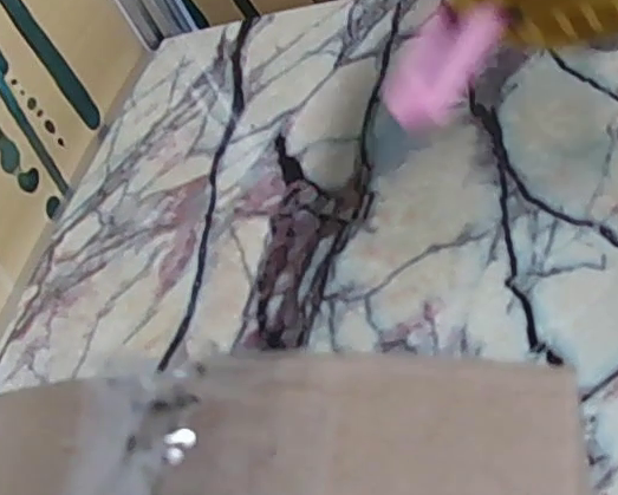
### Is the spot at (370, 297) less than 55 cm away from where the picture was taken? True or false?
true

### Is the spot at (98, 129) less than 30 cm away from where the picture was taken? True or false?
false

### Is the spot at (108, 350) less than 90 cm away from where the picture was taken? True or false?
true

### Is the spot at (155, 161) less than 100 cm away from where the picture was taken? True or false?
true

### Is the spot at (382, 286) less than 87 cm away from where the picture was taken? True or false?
true

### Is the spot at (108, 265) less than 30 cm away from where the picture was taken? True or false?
false

